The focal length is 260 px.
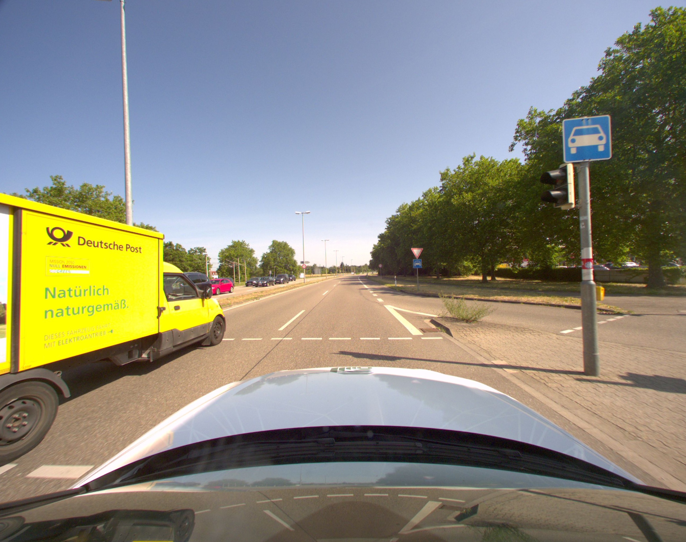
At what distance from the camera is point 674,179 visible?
12.7 metres

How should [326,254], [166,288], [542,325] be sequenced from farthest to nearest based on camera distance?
[326,254], [542,325], [166,288]

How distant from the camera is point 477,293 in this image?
47.9 feet

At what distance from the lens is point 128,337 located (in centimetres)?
334

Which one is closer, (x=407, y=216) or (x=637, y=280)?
(x=637, y=280)

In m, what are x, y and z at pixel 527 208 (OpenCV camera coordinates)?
(12.55, -4.24, 17.98)

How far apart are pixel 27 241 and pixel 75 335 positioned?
100cm

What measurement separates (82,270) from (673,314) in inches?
551

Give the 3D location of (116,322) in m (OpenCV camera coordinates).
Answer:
(-2.82, 0.64, 3.13)

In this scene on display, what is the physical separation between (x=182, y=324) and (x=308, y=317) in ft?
15.4

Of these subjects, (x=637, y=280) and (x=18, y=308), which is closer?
(x=18, y=308)

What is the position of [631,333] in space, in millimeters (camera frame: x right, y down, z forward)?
(6398, 1417, 5799)

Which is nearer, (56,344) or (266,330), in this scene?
(56,344)

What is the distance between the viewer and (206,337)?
5253 mm

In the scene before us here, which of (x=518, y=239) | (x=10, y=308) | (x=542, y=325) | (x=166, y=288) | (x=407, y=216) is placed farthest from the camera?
(x=407, y=216)

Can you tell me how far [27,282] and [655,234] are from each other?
71.0ft

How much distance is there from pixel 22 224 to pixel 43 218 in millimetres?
181

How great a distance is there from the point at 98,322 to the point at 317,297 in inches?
529

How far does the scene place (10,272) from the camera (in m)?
2.17

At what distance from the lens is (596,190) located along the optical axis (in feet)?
49.2

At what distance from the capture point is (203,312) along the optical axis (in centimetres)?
521

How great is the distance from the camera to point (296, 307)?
1167 centimetres

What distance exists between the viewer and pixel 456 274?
6049 centimetres
